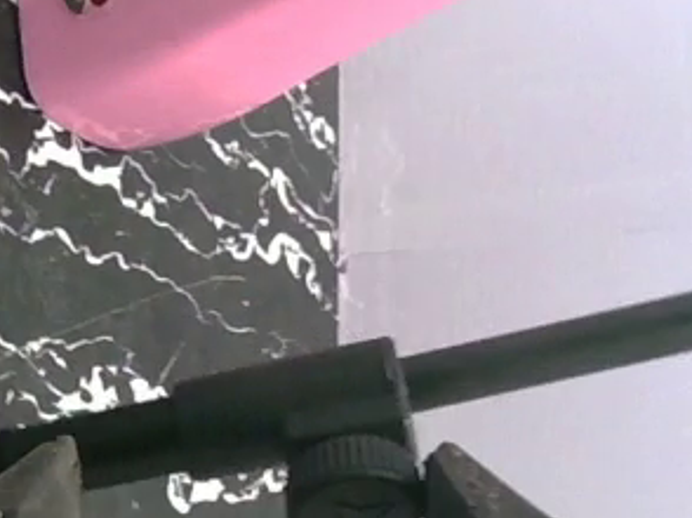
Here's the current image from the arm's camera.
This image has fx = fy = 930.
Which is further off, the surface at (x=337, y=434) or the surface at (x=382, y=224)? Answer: The surface at (x=382, y=224)
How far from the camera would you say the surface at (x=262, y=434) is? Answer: 14.9 centimeters
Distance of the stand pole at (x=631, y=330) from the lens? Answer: 16.7 centimeters
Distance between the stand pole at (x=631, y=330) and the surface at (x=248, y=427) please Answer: 7.0 centimeters
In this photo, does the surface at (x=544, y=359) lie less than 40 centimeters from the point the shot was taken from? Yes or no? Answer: Yes
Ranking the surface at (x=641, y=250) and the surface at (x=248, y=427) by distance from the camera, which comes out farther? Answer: The surface at (x=641, y=250)
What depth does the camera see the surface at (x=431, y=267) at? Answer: 64.5 centimeters
